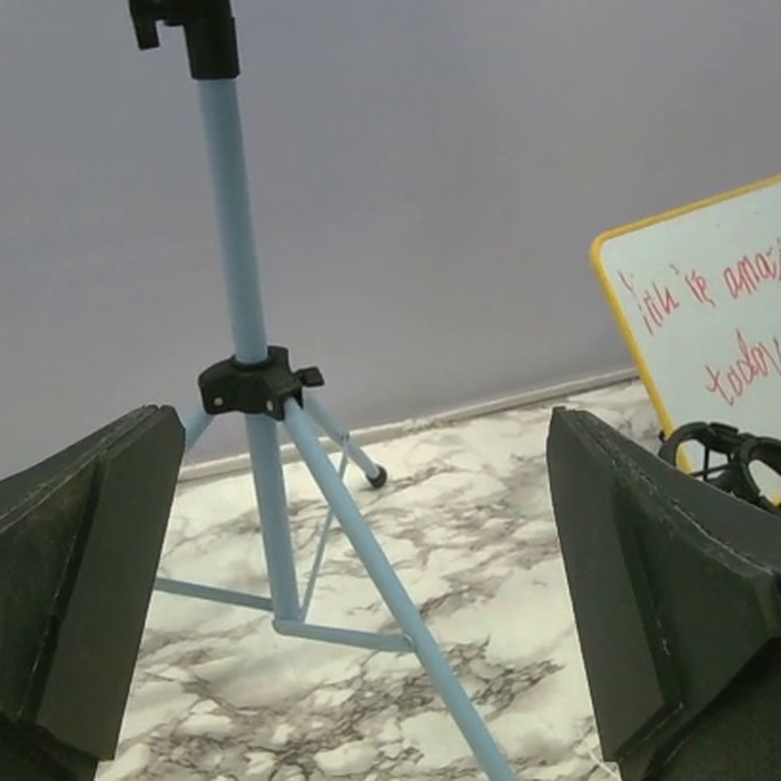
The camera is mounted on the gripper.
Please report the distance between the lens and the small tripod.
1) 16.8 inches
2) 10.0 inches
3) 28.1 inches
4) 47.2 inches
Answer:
1
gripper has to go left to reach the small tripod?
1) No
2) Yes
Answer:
2
